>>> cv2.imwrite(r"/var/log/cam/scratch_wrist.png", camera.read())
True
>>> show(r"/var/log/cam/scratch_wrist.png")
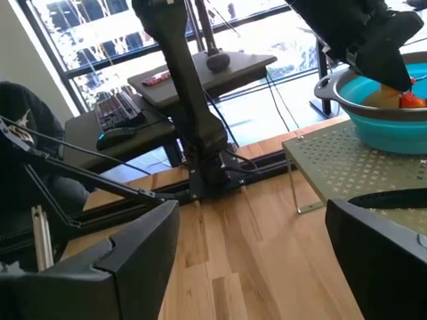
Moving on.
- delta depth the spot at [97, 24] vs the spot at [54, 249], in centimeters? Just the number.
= 255.6
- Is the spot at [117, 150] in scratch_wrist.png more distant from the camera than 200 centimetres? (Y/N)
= N.
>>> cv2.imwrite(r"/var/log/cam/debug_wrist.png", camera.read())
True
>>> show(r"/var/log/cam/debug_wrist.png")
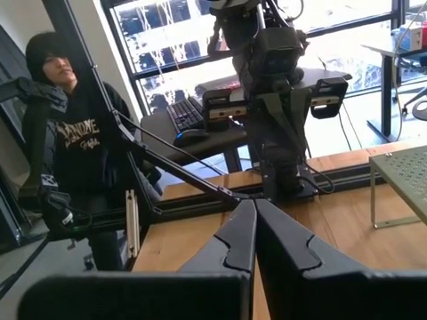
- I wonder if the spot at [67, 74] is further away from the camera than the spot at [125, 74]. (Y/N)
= N.
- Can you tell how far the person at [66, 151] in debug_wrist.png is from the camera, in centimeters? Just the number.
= 135.1
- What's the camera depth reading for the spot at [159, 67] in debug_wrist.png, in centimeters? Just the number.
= 355.2
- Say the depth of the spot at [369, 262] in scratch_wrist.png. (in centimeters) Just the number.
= 7.7
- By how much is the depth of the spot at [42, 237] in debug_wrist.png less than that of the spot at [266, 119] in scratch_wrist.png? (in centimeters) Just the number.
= 52.1
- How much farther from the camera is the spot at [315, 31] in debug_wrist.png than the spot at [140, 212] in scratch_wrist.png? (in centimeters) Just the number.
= 261.1
